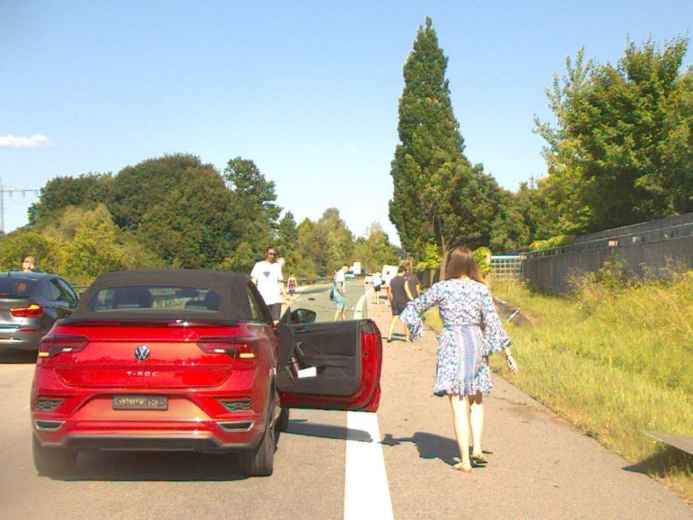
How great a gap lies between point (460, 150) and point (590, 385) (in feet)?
175

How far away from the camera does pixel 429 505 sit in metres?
7.80

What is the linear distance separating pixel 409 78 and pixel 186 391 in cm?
5970

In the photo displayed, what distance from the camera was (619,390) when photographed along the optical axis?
13.4m

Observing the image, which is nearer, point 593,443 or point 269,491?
point 269,491

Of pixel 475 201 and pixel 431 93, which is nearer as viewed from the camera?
pixel 475 201

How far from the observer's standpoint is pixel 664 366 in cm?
1794

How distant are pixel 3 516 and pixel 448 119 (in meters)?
60.0

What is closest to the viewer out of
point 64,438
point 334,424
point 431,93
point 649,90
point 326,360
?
point 64,438

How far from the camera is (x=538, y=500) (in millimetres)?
8036

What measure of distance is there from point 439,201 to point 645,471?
46003 millimetres

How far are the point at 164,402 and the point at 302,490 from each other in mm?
1160

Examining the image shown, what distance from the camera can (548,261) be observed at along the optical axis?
4182 centimetres

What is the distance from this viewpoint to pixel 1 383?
1617 cm

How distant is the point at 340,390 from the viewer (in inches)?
411

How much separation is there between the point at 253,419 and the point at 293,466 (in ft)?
3.80

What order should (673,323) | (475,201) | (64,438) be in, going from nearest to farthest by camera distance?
(64,438), (673,323), (475,201)

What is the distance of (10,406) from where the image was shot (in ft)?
44.3

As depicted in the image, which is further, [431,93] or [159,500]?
[431,93]

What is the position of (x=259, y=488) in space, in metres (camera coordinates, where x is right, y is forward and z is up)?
(-0.63, 8.42, -1.57)

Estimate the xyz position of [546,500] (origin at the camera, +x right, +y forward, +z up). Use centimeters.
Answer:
(138, 797, -158)

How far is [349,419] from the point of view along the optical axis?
1230cm

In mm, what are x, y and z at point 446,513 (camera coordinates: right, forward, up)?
(647, 7491, -1561)
